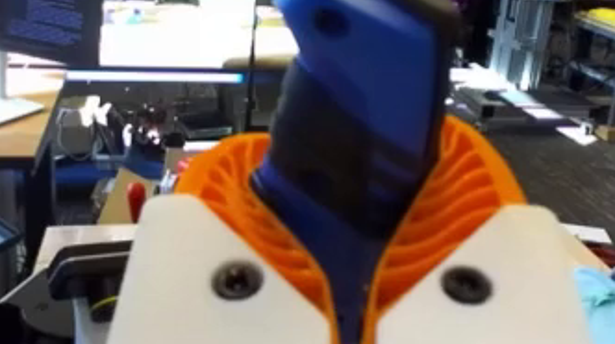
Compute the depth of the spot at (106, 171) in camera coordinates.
2.44 meters
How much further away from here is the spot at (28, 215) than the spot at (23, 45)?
0.22 meters
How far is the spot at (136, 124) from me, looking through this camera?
2.64 meters
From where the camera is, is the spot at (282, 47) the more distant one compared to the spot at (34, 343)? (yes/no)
yes
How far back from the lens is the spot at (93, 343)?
0.30 meters
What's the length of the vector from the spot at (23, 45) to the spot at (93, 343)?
1.26 meters
